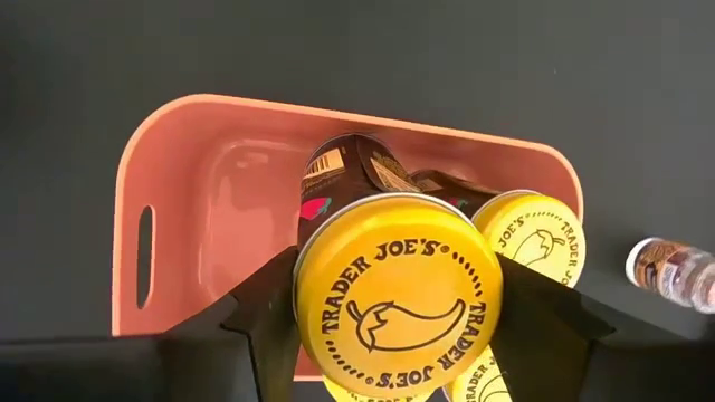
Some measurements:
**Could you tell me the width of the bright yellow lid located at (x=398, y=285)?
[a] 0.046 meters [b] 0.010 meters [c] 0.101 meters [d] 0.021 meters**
[a]

